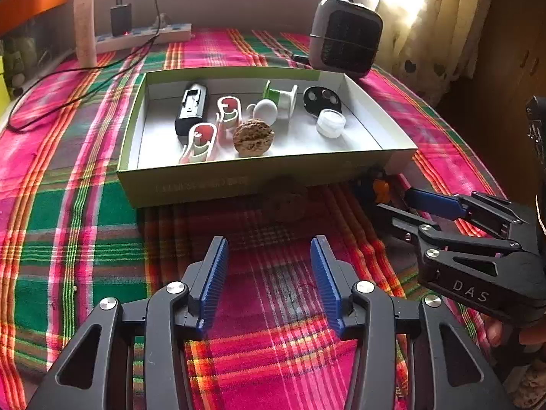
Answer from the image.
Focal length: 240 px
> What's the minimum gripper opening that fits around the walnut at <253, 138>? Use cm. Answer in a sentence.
From the image, the width of the walnut at <253, 138> is estimated at 3 centimeters.
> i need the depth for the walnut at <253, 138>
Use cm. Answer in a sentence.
The distance from the camera to the walnut at <253, 138> is 17 centimeters.
